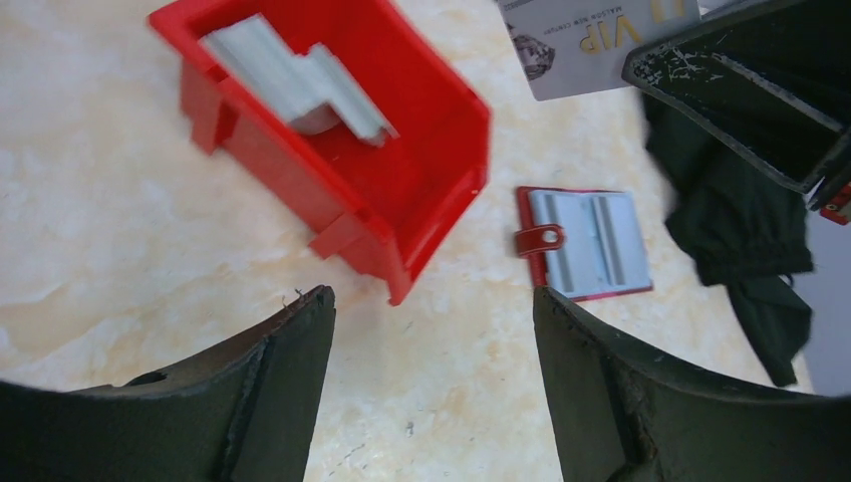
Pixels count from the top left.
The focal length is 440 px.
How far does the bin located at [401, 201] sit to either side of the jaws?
Around 22 mm to the left.
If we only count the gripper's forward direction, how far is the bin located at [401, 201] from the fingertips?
143 mm.
